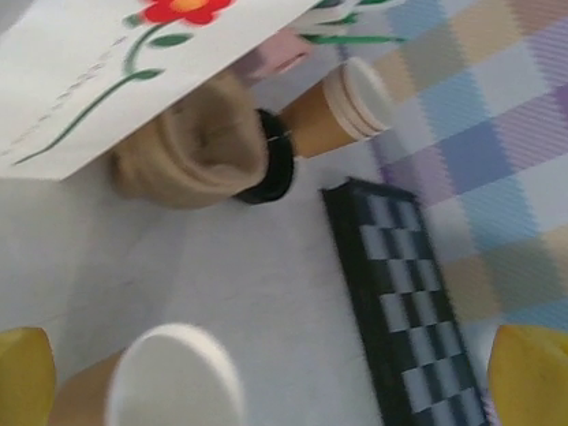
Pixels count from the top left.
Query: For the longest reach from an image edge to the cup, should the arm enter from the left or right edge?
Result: Right
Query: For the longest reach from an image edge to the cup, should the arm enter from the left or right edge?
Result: Right
